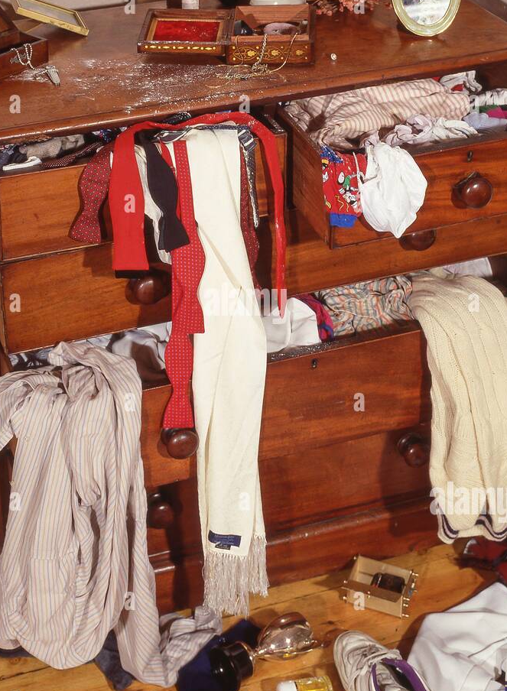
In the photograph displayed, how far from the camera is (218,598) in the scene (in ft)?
7.22

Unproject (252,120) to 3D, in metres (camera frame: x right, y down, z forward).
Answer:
(0.00, -0.37, 1.96)

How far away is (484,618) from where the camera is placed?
231 cm

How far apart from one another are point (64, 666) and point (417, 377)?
0.83 metres

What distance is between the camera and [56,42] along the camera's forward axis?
2188mm

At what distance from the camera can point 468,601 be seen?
238 cm

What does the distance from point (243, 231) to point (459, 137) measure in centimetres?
41

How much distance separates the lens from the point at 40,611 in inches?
81.1

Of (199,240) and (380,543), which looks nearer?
(199,240)

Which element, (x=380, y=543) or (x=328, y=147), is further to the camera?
(x=380, y=543)

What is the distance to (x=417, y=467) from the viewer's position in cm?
246

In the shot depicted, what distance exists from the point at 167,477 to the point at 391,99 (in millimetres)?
800

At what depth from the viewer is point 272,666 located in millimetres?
2252

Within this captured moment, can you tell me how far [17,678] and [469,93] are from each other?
1394mm

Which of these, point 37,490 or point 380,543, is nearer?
point 37,490

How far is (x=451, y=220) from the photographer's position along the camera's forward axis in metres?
2.07

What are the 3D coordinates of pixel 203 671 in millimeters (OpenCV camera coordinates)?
(-92, 603, 2198)

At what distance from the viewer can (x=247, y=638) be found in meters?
2.30

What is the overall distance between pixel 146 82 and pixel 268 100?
21 centimetres

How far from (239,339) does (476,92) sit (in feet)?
2.30

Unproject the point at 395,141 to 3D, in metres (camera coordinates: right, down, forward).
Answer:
(0.25, -0.36, 2.06)
